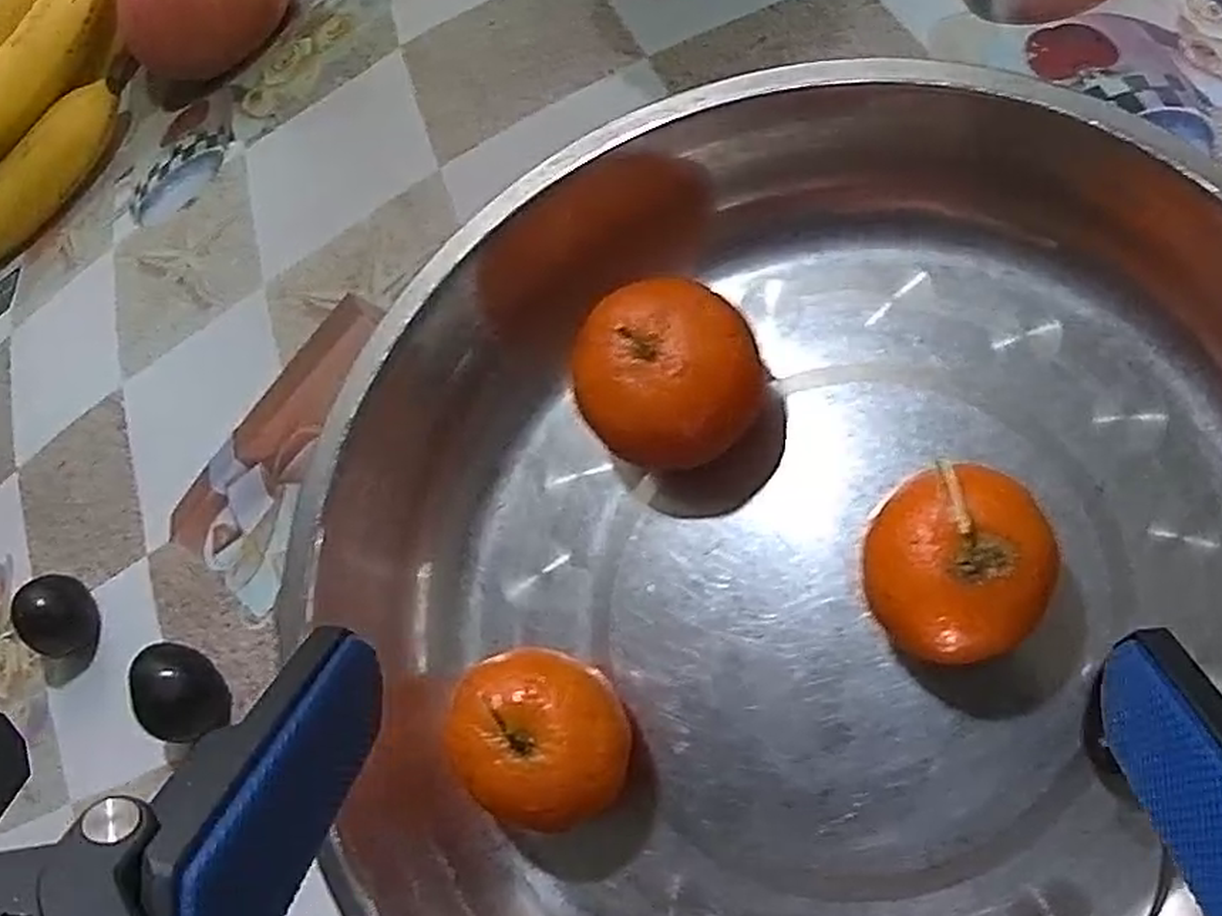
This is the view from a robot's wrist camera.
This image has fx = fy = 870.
Does the orange located at x=965, y=542 fit in 0.6 in of space side to side? Return JSON.
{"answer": false}

Give me the range from the camera to the orange located at x=965, y=542. In inches, please. Return JSON.
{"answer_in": 5.7}

